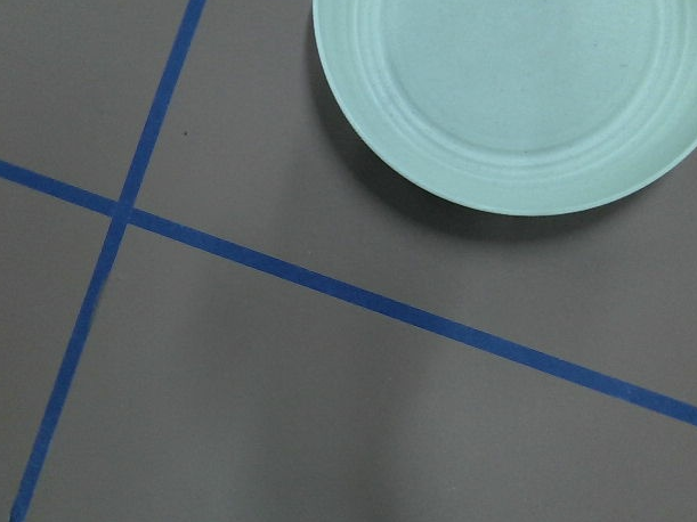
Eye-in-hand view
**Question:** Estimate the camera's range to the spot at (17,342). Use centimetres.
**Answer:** about 32.5 cm

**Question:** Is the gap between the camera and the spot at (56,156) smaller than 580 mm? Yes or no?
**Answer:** yes

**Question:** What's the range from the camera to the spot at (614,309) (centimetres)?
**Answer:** about 29.5 cm

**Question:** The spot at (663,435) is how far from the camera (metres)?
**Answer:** about 0.292 m

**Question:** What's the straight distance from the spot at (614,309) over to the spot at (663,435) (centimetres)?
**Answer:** about 7.6 cm

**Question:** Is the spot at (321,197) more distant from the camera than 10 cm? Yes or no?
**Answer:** yes

